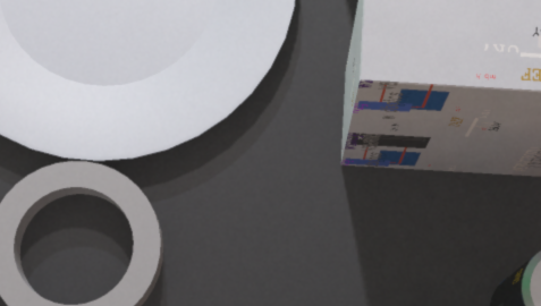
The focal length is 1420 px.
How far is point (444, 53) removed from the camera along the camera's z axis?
29.17 inches

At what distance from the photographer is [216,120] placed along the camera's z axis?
935 millimetres

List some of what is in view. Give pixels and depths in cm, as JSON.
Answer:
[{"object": "box", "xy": [505, 69], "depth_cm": 73.9}]

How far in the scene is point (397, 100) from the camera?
772 millimetres

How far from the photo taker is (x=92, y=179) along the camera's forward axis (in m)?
0.92

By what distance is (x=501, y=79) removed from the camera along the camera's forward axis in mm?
738

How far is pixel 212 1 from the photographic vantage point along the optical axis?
969 mm

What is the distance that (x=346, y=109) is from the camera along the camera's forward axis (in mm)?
904

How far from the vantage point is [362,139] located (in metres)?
0.87
